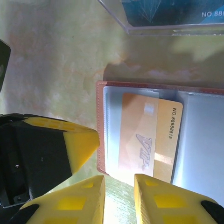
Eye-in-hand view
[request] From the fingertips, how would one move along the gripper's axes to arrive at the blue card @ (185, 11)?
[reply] right: 4.3 centimetres; up: 8.2 centimetres; forward: 6.4 centimetres
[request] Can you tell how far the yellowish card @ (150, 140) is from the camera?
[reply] 15.4 centimetres
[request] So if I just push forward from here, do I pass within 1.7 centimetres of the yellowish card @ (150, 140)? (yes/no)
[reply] no
